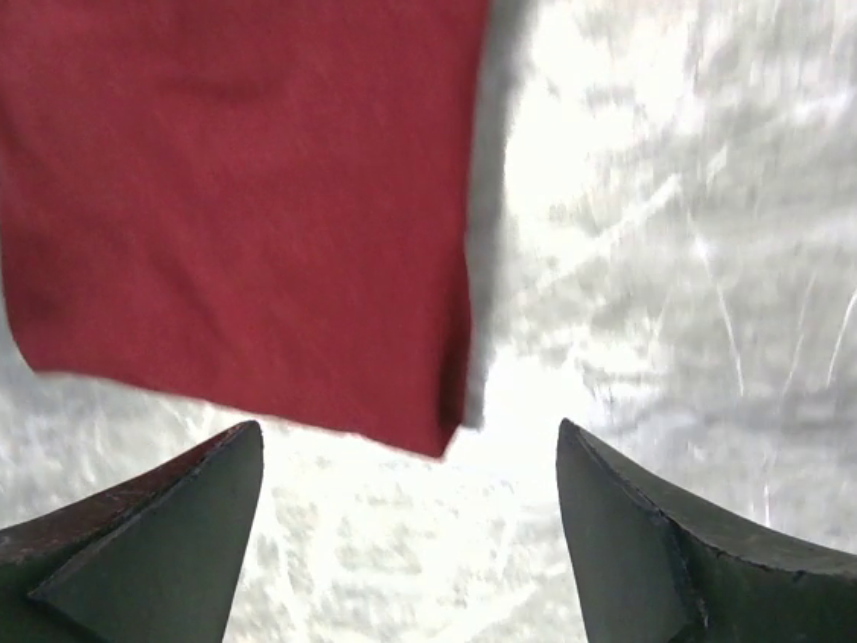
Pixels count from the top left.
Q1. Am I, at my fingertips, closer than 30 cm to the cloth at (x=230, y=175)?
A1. yes

